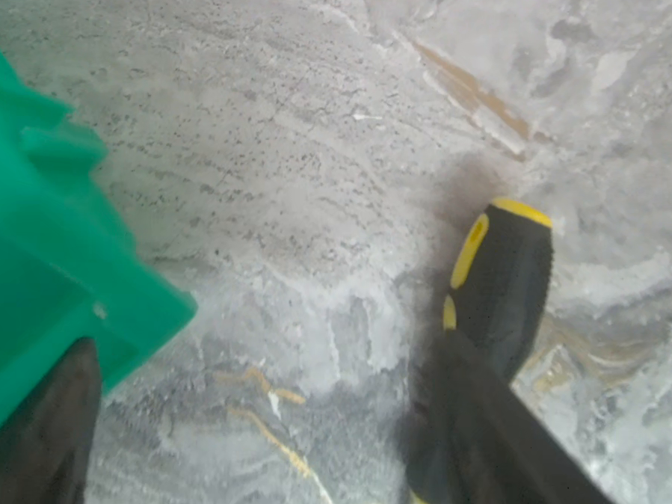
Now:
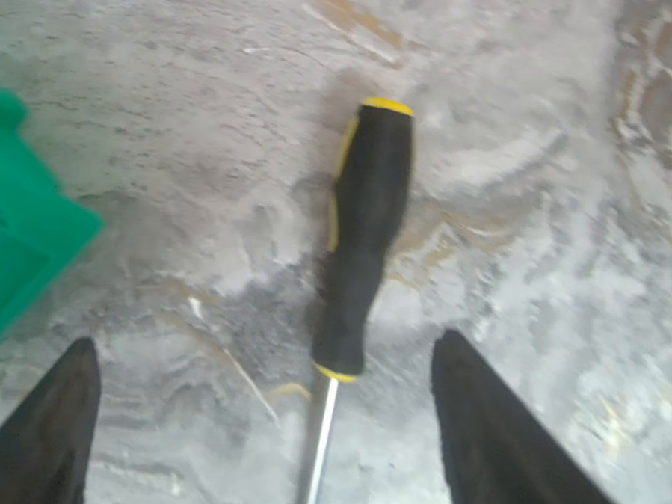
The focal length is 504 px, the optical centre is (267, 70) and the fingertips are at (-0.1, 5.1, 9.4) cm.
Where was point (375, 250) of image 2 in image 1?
[504, 377]
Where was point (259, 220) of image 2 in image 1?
[354, 313]
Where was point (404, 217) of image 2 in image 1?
[534, 343]
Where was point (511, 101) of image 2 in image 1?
[643, 215]
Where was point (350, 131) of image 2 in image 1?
[479, 233]
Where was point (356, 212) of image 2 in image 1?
[486, 332]
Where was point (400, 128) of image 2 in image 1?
[541, 242]
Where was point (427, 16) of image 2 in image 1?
[559, 107]
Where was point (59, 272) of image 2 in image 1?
[142, 363]
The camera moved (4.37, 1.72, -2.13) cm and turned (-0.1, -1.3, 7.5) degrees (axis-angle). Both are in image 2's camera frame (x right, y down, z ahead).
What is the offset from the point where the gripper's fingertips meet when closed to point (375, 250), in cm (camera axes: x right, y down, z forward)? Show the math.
In image 1: (504, 377)
Lens distortion: small
Without the rotation = (504, 377) rotated by (0.1, 1.3, -7.5) degrees = (556, 345)
Disparity in x = 556 - 375 = 181 px
Pixels from centre = 556 - 267 = 289 px
Depth = (focal length * move right - pixels from centre * move ahead) / disparity = (504 * 4.37 - 289 * (-2.13)) / 181 = (2202.48 - (-615.57)) / 181 = 2818.05 / 181 = 15.6 cm
Right of the camera ≈ 3.3 cm
Down from the camera ≈ 5.2 cm
From the fingertips = (right, down, depth) - fingertips = (3.3, 5.2, 15.6) - (-0.1, 5.1, 9.4) = (3.4, 0.1, 6.2) cm
Between the fingers? no
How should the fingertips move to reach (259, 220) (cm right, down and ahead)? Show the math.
In image 1: (354, 313)
Lens distortion: small
Without the rotation = (354, 313) rotated by (0.1, 1.3, -7.5) degrees = (397, 299)
Disparity in x = 397 - 259 = 138 px
Pixels from centre = 397 - 267 = 130 px
Depth = (focal length * move right - pixels from centre * move ahead) / disparity = (504 * 4.37 - 130 * (-2.13)) / 138 = (2202.48 - (-276.9)) / 138 = 2479.38 / 138 = 18.0 cm
Right of the camera ≈ -0.3 cm
Down from the camera ≈ 5.0 cm
From the fingertips = (right, down, depth) - fingertips = (-0.3, 5.0, 18.0) - (-0.1, 5.1, 9.4) = (-0.2, -0.1, 8.6) cm
Between the fingers? no
